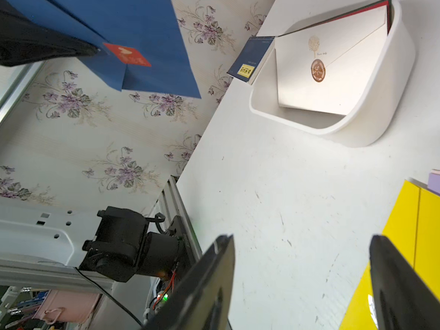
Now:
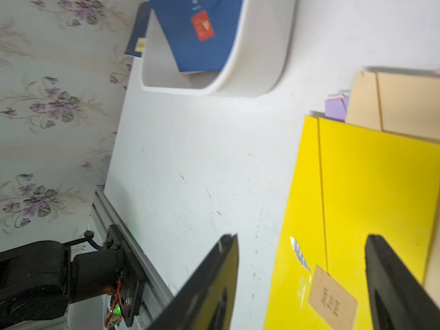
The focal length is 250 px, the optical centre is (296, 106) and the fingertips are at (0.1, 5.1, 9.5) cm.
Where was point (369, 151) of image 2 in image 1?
out of view
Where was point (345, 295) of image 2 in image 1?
out of view
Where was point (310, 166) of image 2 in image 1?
[404, 231]
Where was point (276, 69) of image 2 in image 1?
[380, 129]
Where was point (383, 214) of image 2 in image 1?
out of view
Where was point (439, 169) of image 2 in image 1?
out of view
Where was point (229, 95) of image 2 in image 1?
[330, 139]
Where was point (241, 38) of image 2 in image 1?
[364, 99]
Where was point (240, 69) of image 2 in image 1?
[354, 122]
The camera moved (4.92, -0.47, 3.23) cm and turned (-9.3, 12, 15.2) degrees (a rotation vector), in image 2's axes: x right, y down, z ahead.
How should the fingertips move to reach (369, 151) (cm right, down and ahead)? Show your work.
In image 1: out of view, so can't triangulate
Estimated depth ≈ 17.4 cm
Right of the camera ≈ 5.1 cm
Down from the camera ≈ 2.9 cm
From the fingertips = (right, down, depth) - fingertips = (5.1, 2.9, 17.4) - (0.1, 5.1, 9.5) = (5.0, -2.2, 7.9) cm
Between the fingers? no
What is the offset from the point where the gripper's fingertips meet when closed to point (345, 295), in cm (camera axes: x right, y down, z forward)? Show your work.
In image 1: out of view, so can't triangulate
Estimated depth ≈ 16.7 cm
Right of the camera ≈ 3.3 cm
Down from the camera ≈ 11.8 cm
From the fingertips = (right, down, depth) - fingertips = (3.3, 11.8, 16.7) - (0.1, 5.1, 9.5) = (3.2, 6.7, 7.2) cm
Between the fingers? no
